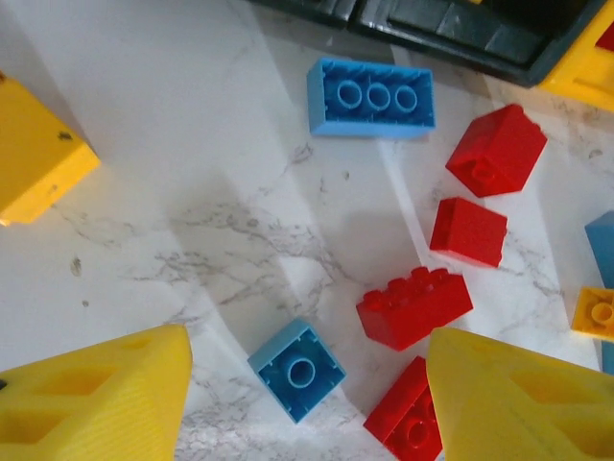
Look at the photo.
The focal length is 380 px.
Hand frame: the small square blue plastic brick near (297, 371)'s up/down offset from the tool axis in centimetres? Count down as positive. 6.7
Give the vertical distance between the gripper's pointing direction and the big yellow block near (38, 154) in the hand-mounted camera view. (in centimetres) Count down as positive. -3.2
Sideways, where's the small square blue plastic brick near (297, 371) compared to the fingertips in centimetres? Count left as positive. 0.5
Give me the side offset to the big yellow block near (38, 154), measured from the fingertips. (in centimetres) Use signs: + is left. 9.4
